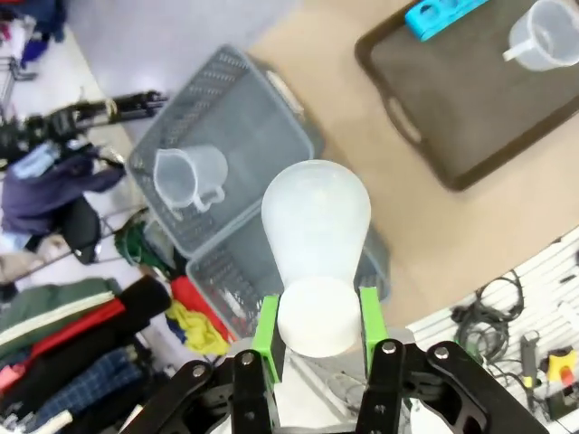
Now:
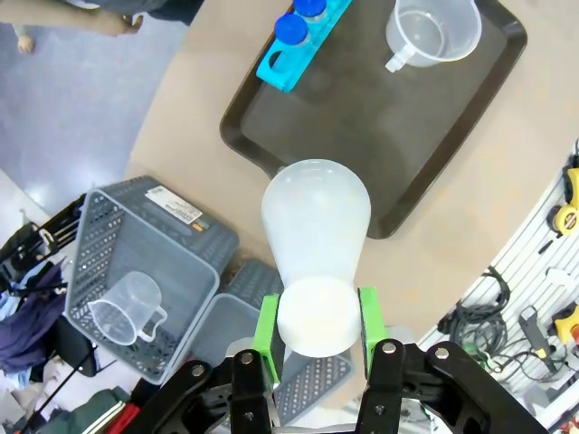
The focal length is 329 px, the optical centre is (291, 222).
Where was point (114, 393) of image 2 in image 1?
[107, 283]
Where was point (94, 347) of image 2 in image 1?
[103, 236]
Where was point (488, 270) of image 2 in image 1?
[514, 278]
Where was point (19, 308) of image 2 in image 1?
[46, 173]
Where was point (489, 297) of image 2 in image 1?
[504, 305]
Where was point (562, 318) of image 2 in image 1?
[556, 356]
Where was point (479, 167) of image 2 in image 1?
[546, 168]
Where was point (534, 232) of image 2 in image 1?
[561, 261]
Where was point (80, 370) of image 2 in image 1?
[77, 254]
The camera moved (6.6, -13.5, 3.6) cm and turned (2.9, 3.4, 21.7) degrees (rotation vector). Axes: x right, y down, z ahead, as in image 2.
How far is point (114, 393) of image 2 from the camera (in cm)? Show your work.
Same point in image 1: (107, 283)
Lens distortion: too large to triangulate
Depth by eye: about 111.6 cm
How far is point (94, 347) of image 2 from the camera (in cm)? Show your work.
Same point in image 1: (103, 236)
Lens distortion: too large to triangulate
Depth by eye: about 146.8 cm
